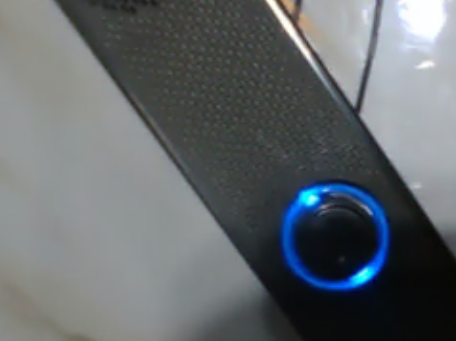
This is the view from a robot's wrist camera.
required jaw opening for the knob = 3.5 cm
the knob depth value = 28.5 cm
